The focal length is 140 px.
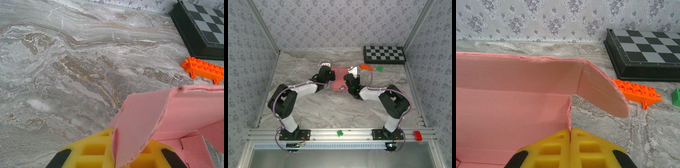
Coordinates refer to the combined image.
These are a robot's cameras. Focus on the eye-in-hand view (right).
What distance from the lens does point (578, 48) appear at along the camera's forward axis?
396 millimetres

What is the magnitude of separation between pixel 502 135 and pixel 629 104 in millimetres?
225

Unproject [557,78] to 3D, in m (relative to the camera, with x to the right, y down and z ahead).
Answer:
(-0.007, -0.004, 0.090)

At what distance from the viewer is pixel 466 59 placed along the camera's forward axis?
0.280 ft

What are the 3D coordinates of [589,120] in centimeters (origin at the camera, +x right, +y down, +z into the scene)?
(3.7, 6.3, 23.7)

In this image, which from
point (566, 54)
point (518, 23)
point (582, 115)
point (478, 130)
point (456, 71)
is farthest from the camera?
point (518, 23)

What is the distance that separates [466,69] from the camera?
91 mm

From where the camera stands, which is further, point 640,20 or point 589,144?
point 640,20

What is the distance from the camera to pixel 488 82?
0.319ft

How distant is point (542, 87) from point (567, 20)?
1.174ft

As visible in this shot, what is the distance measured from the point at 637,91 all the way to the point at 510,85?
9.28 inches

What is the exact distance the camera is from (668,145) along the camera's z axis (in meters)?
0.212

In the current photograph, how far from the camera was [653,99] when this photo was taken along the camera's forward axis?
253 mm

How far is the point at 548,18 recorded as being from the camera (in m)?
0.394

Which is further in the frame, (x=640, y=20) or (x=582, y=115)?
(x=640, y=20)

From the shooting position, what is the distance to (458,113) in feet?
0.392

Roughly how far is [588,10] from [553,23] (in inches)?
4.17
